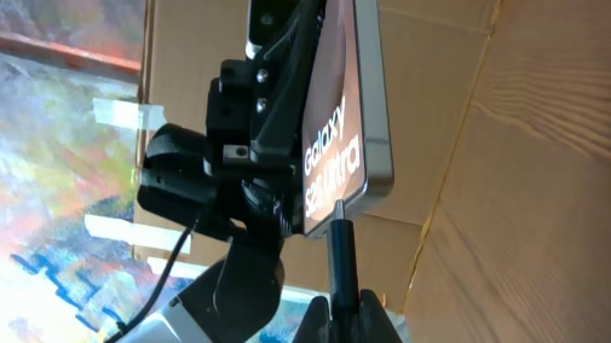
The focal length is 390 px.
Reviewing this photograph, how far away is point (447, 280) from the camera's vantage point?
62.5cm

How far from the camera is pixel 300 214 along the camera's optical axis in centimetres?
26.6

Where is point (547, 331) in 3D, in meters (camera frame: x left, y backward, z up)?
(-0.229, -0.349, -0.152)

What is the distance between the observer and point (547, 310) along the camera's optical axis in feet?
1.166

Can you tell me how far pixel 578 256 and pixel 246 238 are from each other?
0.956 ft

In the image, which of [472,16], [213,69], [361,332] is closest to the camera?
[361,332]

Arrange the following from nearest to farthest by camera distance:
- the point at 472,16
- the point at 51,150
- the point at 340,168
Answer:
the point at 340,168
the point at 472,16
the point at 51,150

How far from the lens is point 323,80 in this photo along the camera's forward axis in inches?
6.27

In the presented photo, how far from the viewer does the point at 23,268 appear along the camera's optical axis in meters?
0.930

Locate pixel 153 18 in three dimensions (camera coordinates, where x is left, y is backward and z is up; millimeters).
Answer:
(274, -736, 277)

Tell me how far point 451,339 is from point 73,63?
2.748 feet

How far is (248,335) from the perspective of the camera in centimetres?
27.5

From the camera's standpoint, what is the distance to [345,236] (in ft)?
0.310

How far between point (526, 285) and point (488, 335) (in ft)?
0.321

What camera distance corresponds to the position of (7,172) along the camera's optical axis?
2.853ft

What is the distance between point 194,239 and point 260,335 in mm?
271

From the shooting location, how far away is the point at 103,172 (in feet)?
2.787

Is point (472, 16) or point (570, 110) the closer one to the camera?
point (570, 110)

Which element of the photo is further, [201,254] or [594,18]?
[201,254]

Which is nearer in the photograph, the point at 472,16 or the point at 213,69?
the point at 472,16

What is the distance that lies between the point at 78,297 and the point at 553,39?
3.480 feet

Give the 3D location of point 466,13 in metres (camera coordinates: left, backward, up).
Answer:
(-0.275, -0.655, 0.269)

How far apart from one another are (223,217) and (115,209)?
66.6 centimetres
